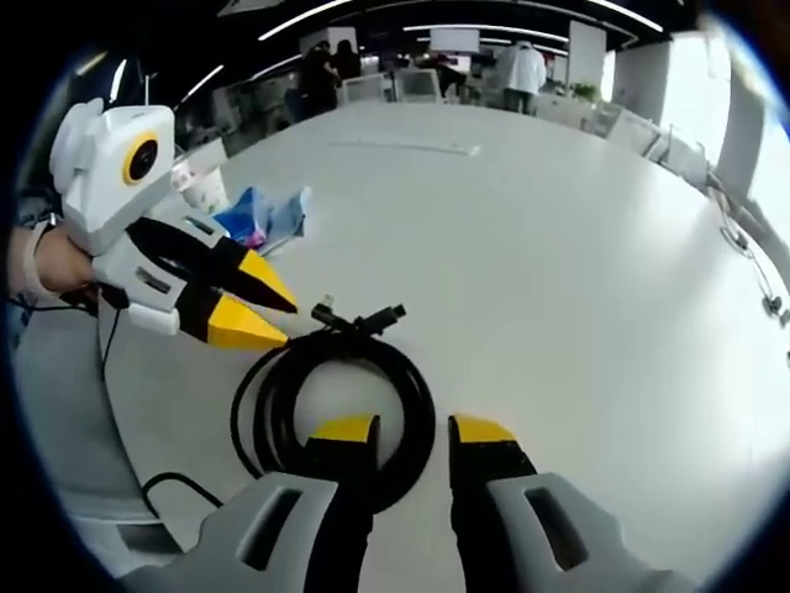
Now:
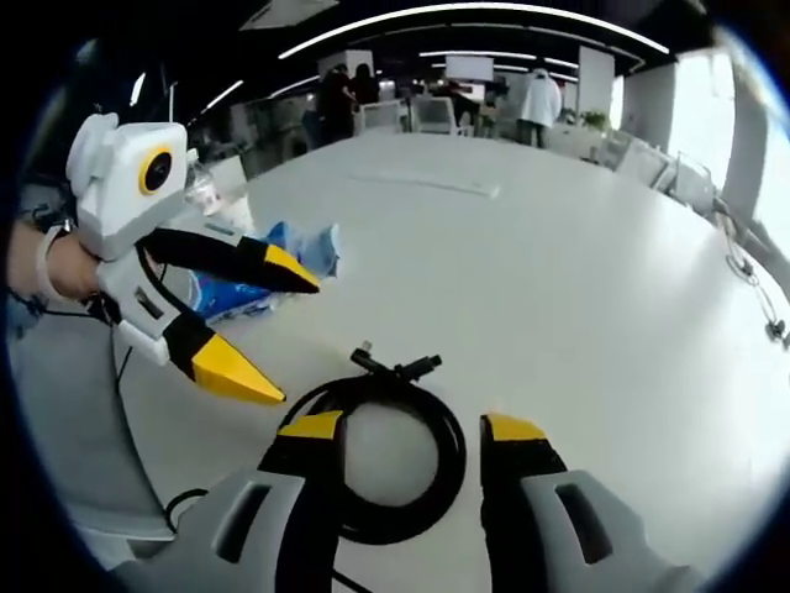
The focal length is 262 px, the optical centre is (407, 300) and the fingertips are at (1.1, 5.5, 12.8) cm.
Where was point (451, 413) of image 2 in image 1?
[414, 367]
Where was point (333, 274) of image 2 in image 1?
[301, 234]
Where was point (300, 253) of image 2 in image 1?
[270, 219]
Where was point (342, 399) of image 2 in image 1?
[300, 360]
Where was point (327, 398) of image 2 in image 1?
[285, 356]
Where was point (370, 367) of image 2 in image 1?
[329, 321]
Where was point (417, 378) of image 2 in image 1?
[380, 332]
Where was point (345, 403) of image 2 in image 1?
[303, 364]
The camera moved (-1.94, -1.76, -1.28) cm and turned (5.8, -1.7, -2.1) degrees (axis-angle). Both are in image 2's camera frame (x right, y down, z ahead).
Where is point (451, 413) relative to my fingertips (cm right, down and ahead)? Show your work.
Same point in image 1: (414, 367)
Lens distortion: too large to triangulate
Estimated depth ~ 14.1 cm
Right of the camera ~ 2.5 cm
Down from the camera ~ 6.5 cm
Offset = (right, down, depth) - fingertips = (2.5, 6.5, 14.1) - (1.1, 5.5, 12.8) = (1.4, 1.0, 1.3) cm
Between the fingers? maybe
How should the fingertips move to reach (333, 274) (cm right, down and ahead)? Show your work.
Same point in image 1: (301, 234)
Lens distortion: too large to triangulate
Estimated depth ~ 24.4 cm
Right of the camera ~ -7.1 cm
Down from the camera ~ -2.5 cm
Offset = (right, down, depth) - fingertips = (-7.1, -2.5, 24.4) - (1.1, 5.5, 12.8) = (-8.2, -8.0, 11.6) cm
Between the fingers? no
